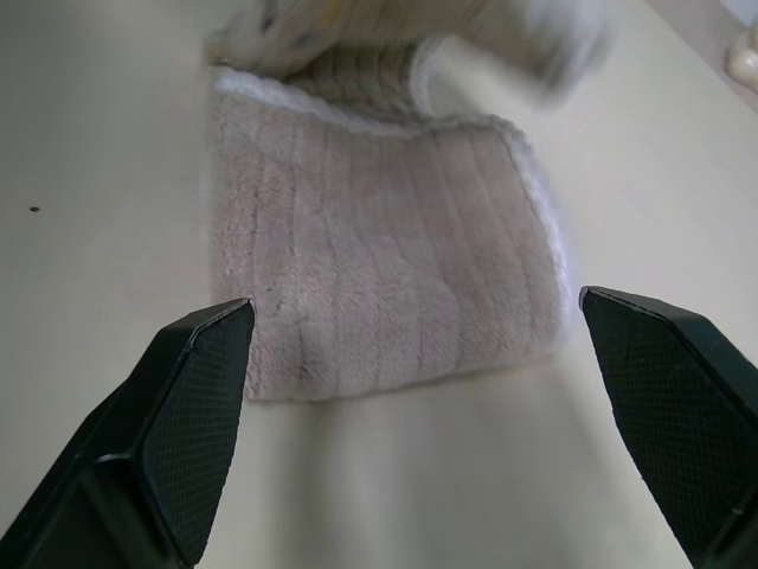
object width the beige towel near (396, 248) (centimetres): 12.0
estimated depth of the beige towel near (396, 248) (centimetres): 16.0
